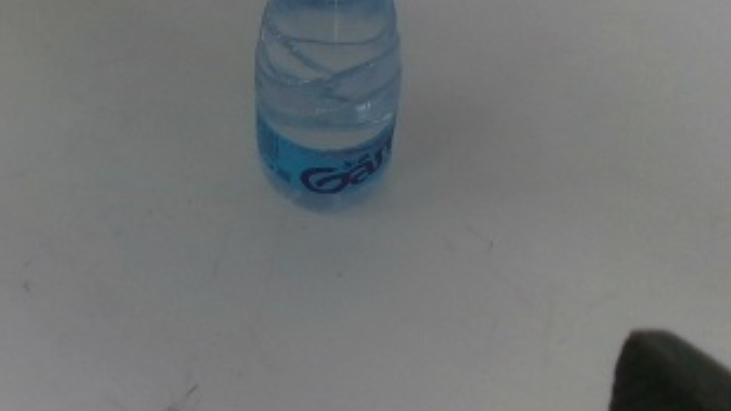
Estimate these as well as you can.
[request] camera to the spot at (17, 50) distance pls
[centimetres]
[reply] approximately 56 centimetres
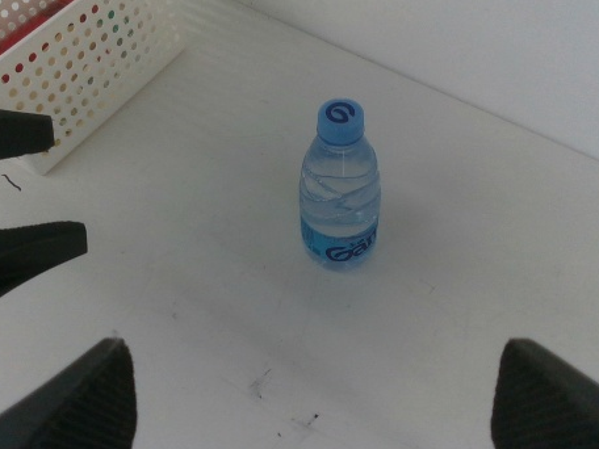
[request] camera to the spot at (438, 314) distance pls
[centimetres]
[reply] approximately 49 centimetres
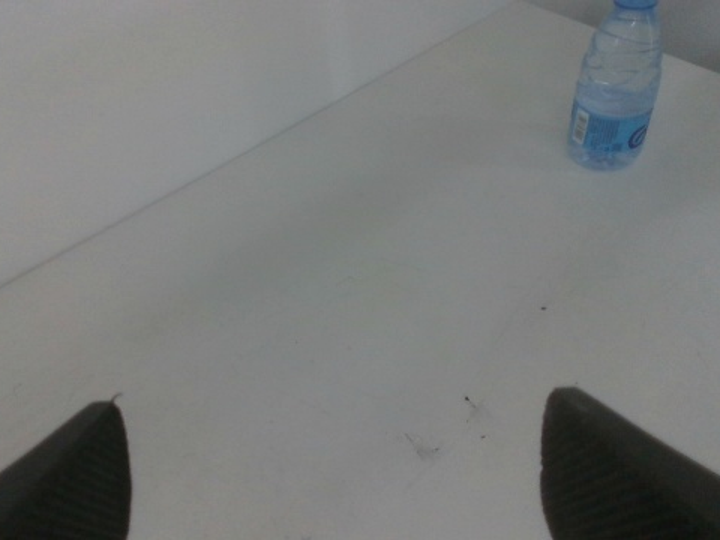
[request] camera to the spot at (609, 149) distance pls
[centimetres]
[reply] approximately 60 centimetres
